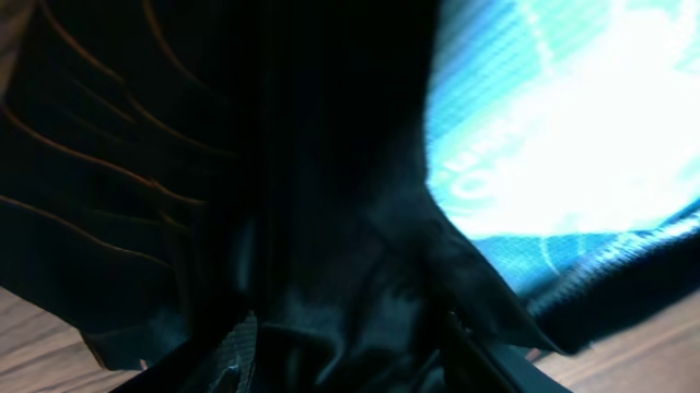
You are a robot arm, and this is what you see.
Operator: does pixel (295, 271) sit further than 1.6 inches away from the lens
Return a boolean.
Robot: True
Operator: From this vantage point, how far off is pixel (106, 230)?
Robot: 3 inches.
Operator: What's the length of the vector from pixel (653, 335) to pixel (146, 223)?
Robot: 10 inches.
